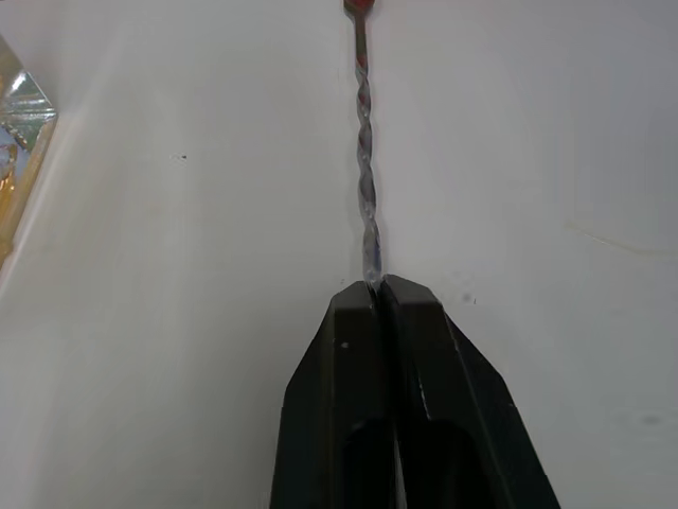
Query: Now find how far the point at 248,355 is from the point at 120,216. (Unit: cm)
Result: 6.1
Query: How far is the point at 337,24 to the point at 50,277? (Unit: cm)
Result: 13.9
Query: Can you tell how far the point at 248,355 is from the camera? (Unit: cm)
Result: 9.7
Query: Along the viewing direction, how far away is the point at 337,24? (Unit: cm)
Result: 17.0
